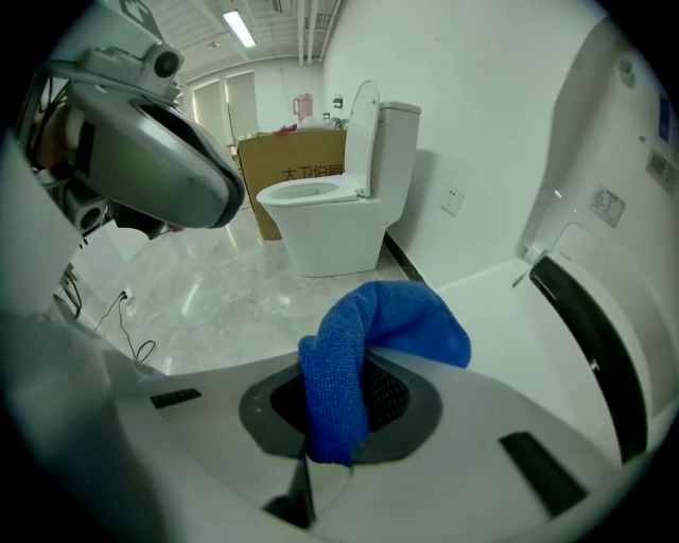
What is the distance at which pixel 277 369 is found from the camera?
0.218ft

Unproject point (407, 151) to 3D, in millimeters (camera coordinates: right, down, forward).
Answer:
(226, -392, 455)

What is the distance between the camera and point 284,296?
735 mm

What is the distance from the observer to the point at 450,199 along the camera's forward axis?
469mm

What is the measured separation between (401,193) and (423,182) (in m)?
0.138

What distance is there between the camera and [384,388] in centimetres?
6.5

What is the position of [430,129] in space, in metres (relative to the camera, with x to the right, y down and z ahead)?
(0.343, -0.527, 0.461)

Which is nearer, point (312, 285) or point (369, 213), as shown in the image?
point (369, 213)

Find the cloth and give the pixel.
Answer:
(366, 339)

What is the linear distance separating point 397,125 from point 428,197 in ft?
1.002

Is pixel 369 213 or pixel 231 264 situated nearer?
pixel 369 213

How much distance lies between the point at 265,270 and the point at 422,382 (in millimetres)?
928

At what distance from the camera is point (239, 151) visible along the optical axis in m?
0.665

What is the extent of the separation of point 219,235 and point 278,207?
102.0cm

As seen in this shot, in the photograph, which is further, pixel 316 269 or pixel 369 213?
pixel 316 269

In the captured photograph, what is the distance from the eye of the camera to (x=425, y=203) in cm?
60.1

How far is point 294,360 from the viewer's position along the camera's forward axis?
0.077 metres

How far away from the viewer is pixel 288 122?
278.3 cm
